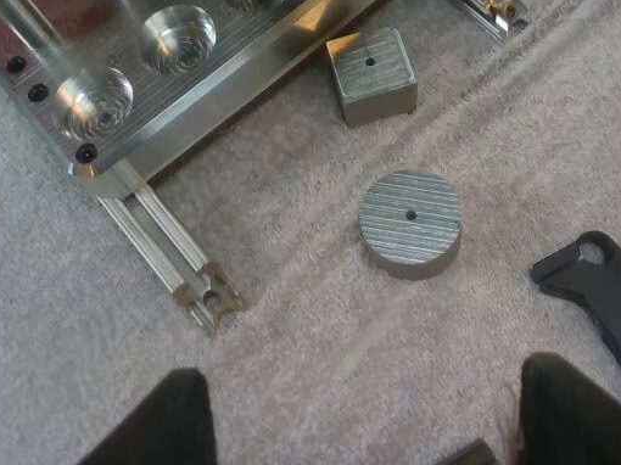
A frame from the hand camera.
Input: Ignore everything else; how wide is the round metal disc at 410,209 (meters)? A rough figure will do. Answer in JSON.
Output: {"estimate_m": 0.05}
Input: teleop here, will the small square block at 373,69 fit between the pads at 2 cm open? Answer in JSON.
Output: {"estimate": false}
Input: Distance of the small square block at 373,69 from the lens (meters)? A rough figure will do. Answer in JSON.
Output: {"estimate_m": 0.39}
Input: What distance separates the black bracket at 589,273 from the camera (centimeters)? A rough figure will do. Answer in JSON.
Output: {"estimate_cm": 35}
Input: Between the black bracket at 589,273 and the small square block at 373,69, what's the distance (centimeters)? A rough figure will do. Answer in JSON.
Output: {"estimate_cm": 15}
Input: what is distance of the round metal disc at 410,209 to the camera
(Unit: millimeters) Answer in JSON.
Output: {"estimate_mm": 357}
